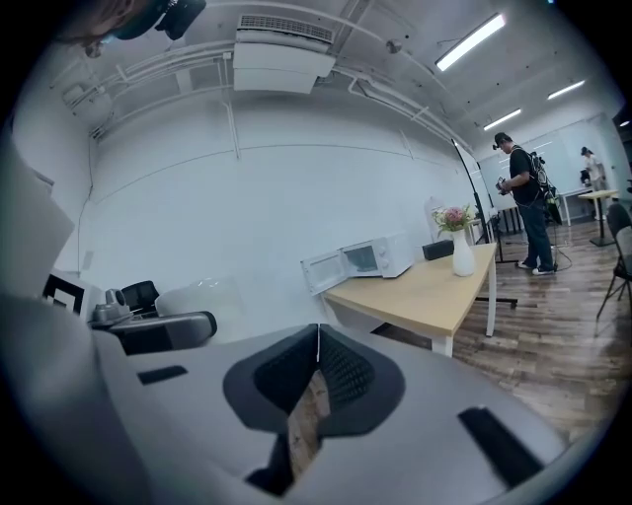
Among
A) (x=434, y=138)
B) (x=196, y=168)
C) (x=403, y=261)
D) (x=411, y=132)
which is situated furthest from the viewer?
(x=434, y=138)

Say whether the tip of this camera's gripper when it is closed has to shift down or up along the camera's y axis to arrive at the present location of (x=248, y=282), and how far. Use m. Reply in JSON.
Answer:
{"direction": "down", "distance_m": 0.185}

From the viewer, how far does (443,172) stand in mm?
2649

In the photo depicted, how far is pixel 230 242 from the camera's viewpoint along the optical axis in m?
1.077

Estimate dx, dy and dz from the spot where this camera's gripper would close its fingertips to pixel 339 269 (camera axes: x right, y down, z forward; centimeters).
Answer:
(17.0, 8.4, 104.6)

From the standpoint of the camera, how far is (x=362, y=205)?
5.159 ft

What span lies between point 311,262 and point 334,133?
165.8cm

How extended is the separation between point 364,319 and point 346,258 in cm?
67.7

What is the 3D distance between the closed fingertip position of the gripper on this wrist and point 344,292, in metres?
0.835

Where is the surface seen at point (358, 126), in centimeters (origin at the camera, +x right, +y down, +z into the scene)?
(58.9, -182.8, 175.0)

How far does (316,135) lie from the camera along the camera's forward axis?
1464 millimetres

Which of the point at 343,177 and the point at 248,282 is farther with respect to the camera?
the point at 343,177

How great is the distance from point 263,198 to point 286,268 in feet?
2.086

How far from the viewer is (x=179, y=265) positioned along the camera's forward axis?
2.981 feet

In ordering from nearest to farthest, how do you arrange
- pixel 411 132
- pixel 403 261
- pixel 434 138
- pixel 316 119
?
pixel 403 261
pixel 316 119
pixel 411 132
pixel 434 138

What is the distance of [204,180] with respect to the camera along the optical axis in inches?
40.36

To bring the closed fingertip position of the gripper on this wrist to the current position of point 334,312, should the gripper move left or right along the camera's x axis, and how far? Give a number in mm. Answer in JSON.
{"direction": "right", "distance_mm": 147}

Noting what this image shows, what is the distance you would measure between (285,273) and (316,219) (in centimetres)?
56.3

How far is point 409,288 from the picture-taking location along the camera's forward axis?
2.101ft

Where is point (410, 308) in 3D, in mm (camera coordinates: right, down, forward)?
(335, 204, 476)

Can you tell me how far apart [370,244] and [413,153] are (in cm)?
259.7

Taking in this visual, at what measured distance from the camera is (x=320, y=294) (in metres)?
1.225

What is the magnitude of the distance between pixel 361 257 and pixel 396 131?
2.711 metres

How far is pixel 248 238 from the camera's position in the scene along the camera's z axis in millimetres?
1129

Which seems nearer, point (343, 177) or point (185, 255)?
point (185, 255)

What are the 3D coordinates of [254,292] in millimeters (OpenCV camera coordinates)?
(-506, 318, 1104)

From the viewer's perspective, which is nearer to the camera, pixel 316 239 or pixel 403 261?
pixel 403 261
